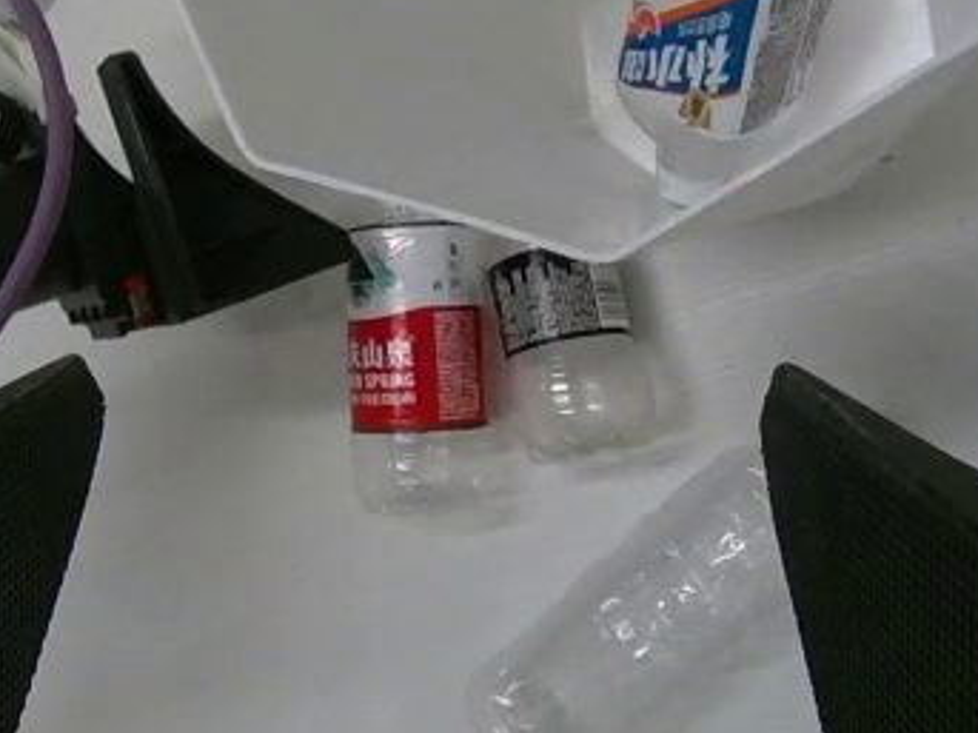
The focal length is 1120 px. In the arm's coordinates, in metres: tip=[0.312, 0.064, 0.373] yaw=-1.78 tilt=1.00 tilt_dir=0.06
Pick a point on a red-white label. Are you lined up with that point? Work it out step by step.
Red-white label: pixel (412, 326)
Going straight down, the gripper lands at: (780, 346)
Error right in the picture ~ -0.147 m
Error up in the picture ~ 0.007 m
Picture right, in the arm's axes = (cos(yaw), sin(yaw)) = (cos(-1.78), sin(-1.78)) = (-0.208, -0.978)
Picture up, in the arm's axes = (-sin(yaw), cos(yaw)) = (0.978, -0.208)
Move = error right * picture right + error up * picture up = -0.147 * (-0.208, -0.978) + 0.007 * (0.978, -0.208) = (0.037, 0.142) m
Goal = tip + move = (0.312, 0.064) + (0.037, 0.142) = (0.349, 0.206) m
Length of the move = sqrt(0.037**2 + 0.142**2) = 0.147 m
Lined up (within 0.02 m)? 0.147 >= 0.02, so no
